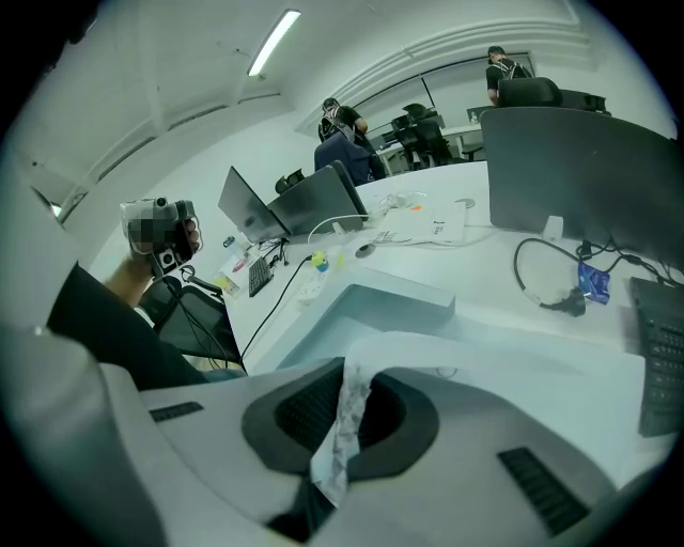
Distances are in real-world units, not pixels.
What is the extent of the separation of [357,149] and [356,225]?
2.964 feet

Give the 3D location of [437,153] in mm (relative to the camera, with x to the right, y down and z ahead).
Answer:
(937, -1258, 1283)

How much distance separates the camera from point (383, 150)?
2.416 m

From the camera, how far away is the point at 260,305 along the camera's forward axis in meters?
0.587

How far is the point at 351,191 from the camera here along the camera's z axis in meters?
0.487

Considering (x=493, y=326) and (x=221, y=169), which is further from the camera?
(x=221, y=169)

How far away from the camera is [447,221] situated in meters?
0.379

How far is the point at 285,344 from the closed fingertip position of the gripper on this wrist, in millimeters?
224

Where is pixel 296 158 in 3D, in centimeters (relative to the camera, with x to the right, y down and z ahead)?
(-104.9, -252.0, 293.2)

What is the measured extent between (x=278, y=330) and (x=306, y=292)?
0.136m

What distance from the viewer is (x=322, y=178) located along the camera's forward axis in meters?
0.479

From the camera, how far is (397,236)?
0.437 m

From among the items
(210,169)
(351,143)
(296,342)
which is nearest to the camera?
(296,342)

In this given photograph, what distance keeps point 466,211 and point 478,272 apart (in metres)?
0.243

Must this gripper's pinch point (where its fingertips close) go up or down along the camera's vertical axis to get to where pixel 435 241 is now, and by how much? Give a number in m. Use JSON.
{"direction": "up", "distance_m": 0.136}

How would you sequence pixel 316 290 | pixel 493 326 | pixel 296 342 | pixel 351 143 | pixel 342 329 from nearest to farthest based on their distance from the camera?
1. pixel 493 326
2. pixel 296 342
3. pixel 342 329
4. pixel 316 290
5. pixel 351 143

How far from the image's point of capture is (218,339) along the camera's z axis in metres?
0.651

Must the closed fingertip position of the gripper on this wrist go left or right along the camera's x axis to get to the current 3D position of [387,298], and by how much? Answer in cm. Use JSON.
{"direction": "right", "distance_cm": 9.2}

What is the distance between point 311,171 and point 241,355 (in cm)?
380.1

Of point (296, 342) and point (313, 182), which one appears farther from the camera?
point (313, 182)

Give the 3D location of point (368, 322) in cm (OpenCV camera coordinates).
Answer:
(4.4, 8.9, 30.7)

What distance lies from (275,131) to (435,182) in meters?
3.769

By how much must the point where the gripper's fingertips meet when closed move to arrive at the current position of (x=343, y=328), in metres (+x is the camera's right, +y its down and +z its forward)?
(0.003, 0.055, 0.218)

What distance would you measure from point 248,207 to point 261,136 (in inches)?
129.54

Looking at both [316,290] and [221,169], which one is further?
[221,169]

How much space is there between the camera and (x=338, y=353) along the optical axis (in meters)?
0.288

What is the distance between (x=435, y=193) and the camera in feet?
1.718
